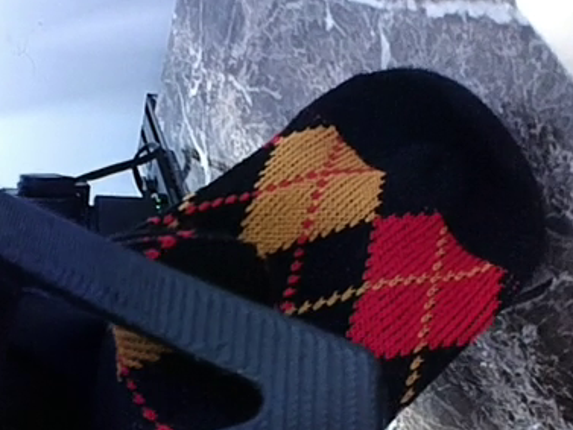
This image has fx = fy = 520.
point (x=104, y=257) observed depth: 7.4 cm
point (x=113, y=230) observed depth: 38.0 cm
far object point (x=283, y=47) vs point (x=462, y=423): point (x=283, y=47)
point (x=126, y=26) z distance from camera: 53.6 cm
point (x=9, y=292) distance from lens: 7.5 cm
